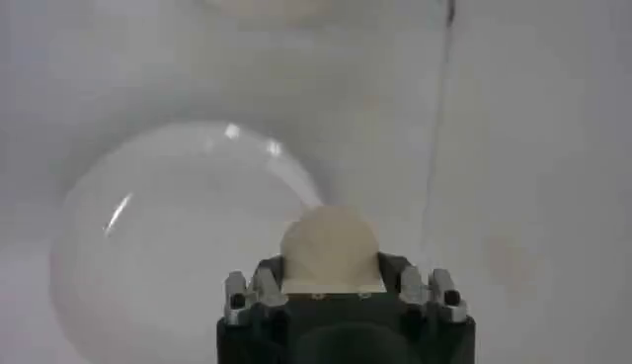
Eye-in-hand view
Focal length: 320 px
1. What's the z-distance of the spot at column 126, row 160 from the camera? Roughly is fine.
0.34 m
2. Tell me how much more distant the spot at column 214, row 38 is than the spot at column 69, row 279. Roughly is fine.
0.06 m
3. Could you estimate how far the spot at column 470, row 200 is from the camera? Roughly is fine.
0.44 m
